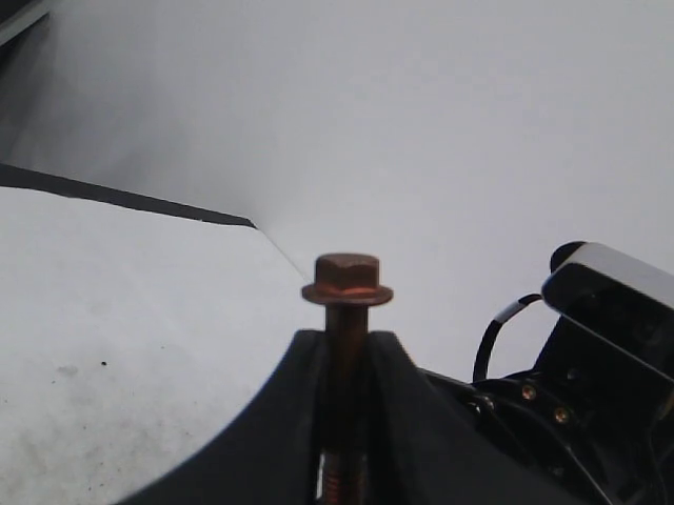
- I want to know how far point [76, 374] is from the camera.
- approx. 37.9 centimeters
- Determine the distance from the copper-coloured bolt at pixel [345, 282] to point [597, 461].
- approx. 11.7 centimeters
- How far does the copper-coloured bolt at pixel [345, 282] lie from the point of view of this shot?
- approx. 10.8 centimeters
